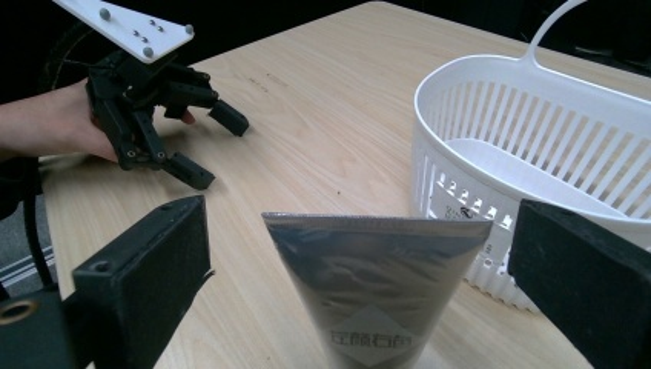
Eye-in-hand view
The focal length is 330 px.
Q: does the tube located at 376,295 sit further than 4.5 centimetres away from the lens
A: yep
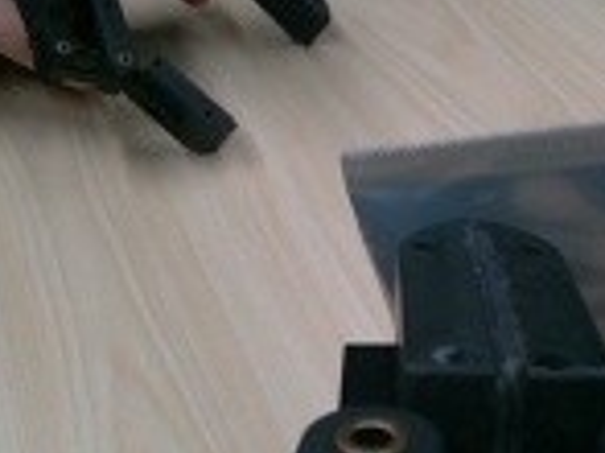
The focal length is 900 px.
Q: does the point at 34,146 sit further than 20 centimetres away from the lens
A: yep
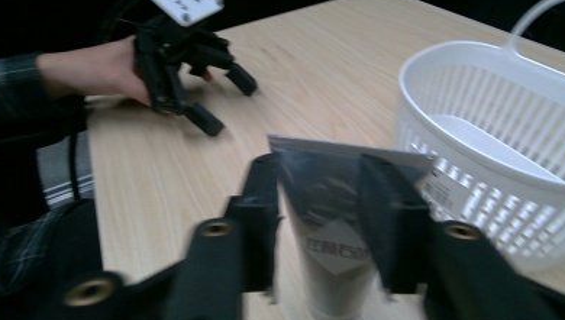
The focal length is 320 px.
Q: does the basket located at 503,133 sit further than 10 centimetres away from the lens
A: yep
